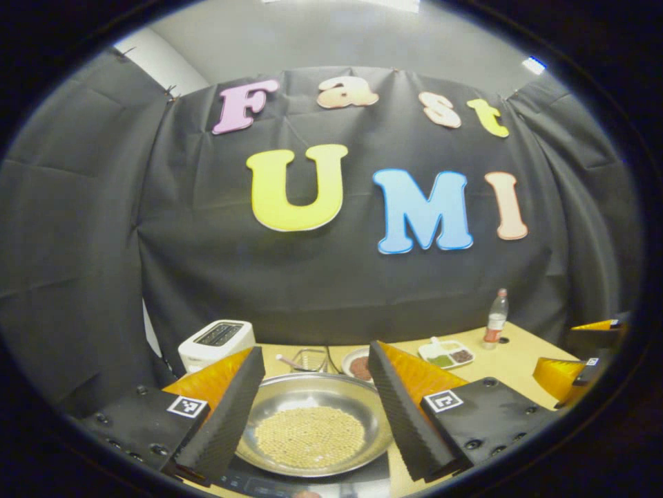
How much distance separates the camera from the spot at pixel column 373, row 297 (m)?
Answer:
0.710 m
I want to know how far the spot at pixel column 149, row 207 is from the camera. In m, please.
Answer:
0.664 m
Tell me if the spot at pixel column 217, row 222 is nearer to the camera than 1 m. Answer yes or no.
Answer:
Yes
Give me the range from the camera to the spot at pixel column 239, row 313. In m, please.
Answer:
0.703 m
